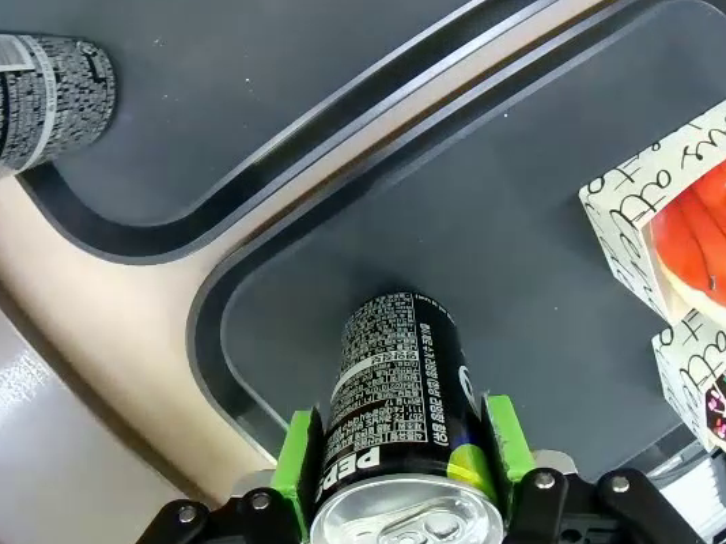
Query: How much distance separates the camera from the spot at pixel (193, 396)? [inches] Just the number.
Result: 9.6
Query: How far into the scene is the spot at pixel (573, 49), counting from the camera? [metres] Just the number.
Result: 0.184
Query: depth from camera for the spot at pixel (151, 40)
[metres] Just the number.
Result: 0.176
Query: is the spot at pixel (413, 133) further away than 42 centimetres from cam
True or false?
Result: False
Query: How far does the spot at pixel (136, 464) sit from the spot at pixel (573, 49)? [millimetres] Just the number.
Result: 317
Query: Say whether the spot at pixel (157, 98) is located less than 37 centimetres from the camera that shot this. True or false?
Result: True
